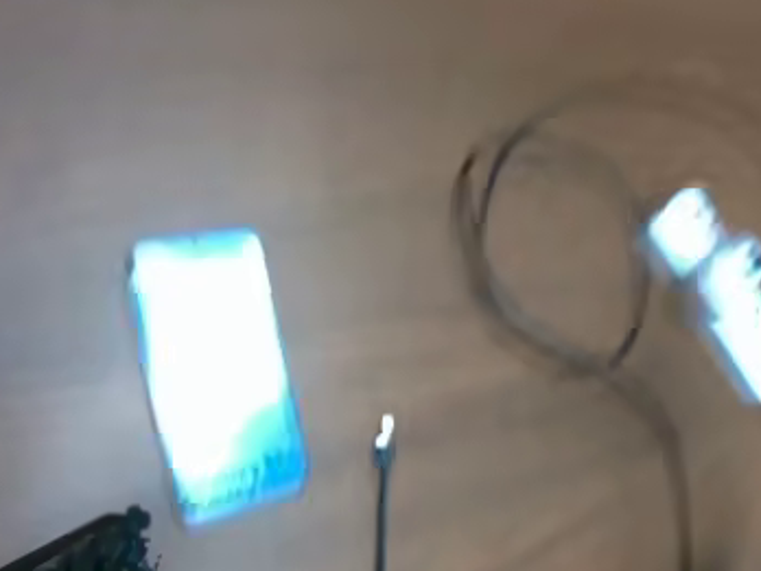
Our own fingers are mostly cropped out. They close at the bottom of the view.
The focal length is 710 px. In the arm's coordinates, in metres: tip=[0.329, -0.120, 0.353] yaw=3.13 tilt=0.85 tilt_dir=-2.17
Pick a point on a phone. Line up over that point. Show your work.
Phone: pixel (219, 373)
Where the gripper would land: (138, 483)
Error right in the image ≈ 0.037 m
Error up in the image ≈ 0.064 m
Image right, in the arm's axes = (cos(yaw), sin(yaw)) = (cos(3.13), sin(3.13)) = (-1.000, 0.012)
Image up, in the arm's axes = (-sin(yaw), cos(yaw)) = (-0.012, -1.000)
Move = error right × image right + error up × image up = 0.037 × (-1.000, 0.012) + 0.064 × (-0.012, -1.000) = (-0.038, -0.064) m
New position = tip + move = (0.329, -0.120) + (-0.038, -0.064) = (0.291, -0.184) m
Length of the move = √((-0.038)² + (-0.064)²) = 0.074 m
Lined up before the move (within 0.02 m)? 0.074 ≥ 0.02, so no
